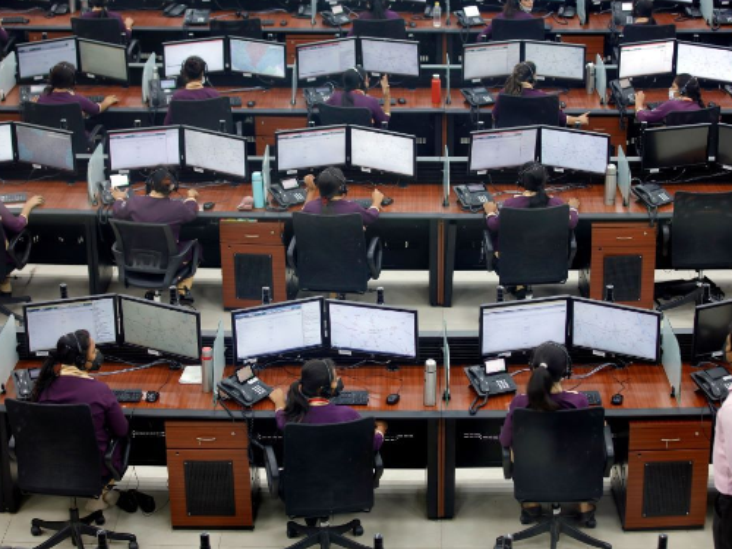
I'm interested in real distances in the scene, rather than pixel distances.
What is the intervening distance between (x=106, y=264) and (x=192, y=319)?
2.53 metres

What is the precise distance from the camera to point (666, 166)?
8.82m

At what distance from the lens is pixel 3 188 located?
29.7 ft

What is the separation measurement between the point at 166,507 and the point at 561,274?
9.34ft

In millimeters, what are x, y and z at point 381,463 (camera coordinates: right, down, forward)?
(73, 899, 6308)

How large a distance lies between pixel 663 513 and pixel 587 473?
716 mm

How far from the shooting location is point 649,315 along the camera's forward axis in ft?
22.3

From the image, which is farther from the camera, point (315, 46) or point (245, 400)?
point (315, 46)

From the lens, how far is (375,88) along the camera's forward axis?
35.0 feet

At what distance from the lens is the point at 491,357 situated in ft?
22.8

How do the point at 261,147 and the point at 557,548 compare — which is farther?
the point at 261,147

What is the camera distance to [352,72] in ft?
30.8

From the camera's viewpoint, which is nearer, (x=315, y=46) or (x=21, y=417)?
(x=21, y=417)

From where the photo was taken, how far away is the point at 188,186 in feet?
29.4

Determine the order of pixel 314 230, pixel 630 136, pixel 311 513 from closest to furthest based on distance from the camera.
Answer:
1. pixel 311 513
2. pixel 314 230
3. pixel 630 136

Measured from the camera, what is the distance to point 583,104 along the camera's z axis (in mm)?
10237

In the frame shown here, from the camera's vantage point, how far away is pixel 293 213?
317 inches

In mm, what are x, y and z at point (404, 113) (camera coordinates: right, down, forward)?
(303, -1256, 10320)

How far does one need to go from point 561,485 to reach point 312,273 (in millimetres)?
2525

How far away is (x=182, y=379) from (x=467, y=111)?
4.10 m

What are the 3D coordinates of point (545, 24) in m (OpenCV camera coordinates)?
(1.61, -2.24, 11.82)

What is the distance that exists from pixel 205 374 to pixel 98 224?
2.42 metres

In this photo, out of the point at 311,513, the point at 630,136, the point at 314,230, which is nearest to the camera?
the point at 311,513
